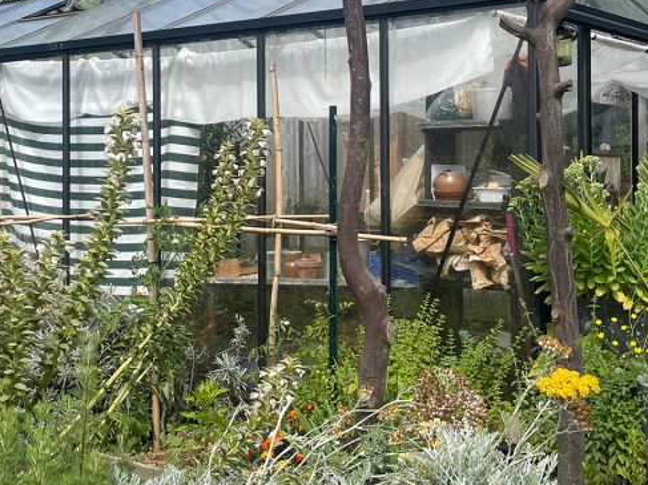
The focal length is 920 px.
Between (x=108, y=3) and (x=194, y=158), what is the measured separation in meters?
2.14

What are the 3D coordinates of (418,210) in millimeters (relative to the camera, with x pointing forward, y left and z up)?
(4637, -478, 164)

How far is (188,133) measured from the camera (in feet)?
17.7

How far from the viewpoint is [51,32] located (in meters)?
6.30

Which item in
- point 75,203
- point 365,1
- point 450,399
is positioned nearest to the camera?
point 450,399

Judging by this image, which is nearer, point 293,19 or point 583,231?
point 583,231

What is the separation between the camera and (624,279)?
3.92m

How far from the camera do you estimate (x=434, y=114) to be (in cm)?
466

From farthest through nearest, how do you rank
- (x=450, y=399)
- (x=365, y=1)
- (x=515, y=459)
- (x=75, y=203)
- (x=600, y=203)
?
(x=75, y=203)
(x=365, y=1)
(x=600, y=203)
(x=450, y=399)
(x=515, y=459)

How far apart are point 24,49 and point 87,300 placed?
10.2ft

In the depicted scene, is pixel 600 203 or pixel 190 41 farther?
pixel 190 41

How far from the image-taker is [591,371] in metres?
3.62

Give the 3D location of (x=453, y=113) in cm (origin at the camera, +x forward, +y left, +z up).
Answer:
(462, -66, 66)

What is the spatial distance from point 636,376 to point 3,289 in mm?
2419

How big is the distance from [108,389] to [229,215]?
0.90 metres

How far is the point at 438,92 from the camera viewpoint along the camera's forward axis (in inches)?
180

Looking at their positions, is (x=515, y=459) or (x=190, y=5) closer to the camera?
(x=515, y=459)

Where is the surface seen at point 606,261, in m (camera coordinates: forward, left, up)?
(3.95, -1.22, -0.08)

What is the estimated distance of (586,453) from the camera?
3566 mm

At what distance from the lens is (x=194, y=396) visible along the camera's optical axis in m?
4.45

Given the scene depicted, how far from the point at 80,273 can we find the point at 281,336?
4.83 ft

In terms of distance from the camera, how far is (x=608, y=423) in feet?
11.5

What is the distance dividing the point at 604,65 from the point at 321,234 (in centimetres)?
196
